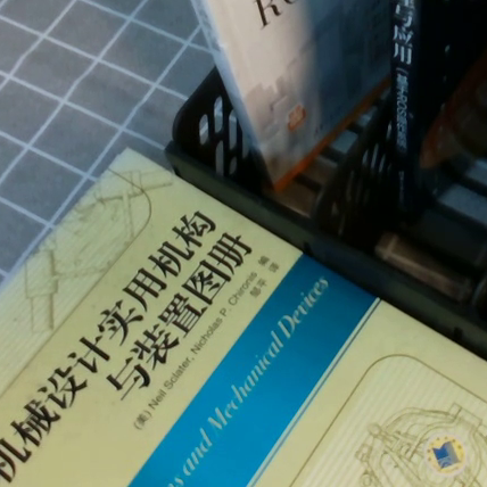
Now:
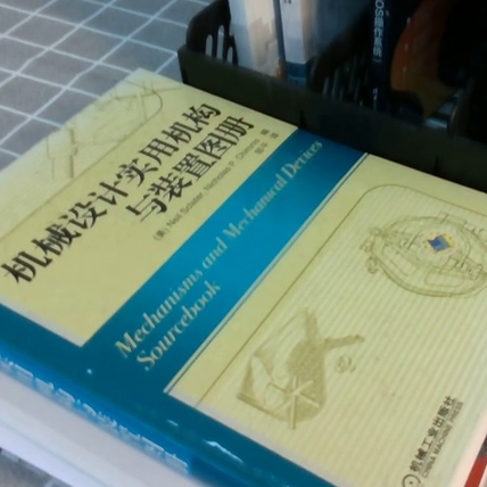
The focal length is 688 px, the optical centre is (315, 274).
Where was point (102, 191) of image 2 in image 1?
[83, 352]
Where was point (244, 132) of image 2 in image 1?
[240, 260]
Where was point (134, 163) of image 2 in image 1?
[118, 307]
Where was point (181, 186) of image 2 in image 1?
[167, 345]
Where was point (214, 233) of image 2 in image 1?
[198, 422]
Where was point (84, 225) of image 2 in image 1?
[63, 403]
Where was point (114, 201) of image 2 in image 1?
[95, 368]
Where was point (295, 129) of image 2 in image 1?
[299, 255]
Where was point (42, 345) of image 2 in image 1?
out of view
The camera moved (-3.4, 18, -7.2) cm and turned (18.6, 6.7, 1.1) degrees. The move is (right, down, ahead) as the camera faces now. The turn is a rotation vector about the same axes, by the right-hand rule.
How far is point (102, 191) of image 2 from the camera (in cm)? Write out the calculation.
Match in image 1: (83, 352)
Lens distortion: small
Without the rotation = (83, 352) rotated by (-18.6, -6.7, -1.1) degrees = (-36, 613)
Parallax in y = 613 - 191 = 422 px
Pixels from centre = 613 - 274 = 339 px
Depth = (focal length * move down - pixels from centre * move ahead) / parallax = (688 * 18 - 339 * (-7.2)) / 422 = (12384 - (-2440.8)) / 422 = 14824.8 / 422 = 35.1 cm
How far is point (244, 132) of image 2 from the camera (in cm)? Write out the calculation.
Match in image 1: (240, 260)
Lens distortion: small
Without the rotation = (240, 260) rotated by (-18.6, -6.7, -1.1) degrees = (153, 495)
Parallax in y = 495 - 132 = 363 px
Pixels from centre = 495 - 274 = 221 px
Depth = (focal length * move down - pixels from centre * move ahead) / parallax = (688 * 18 - 221 * (-7.2)) / 363 = (12384 - (-1591.2)) / 363 = 13975.2 / 363 = 38.5 cm
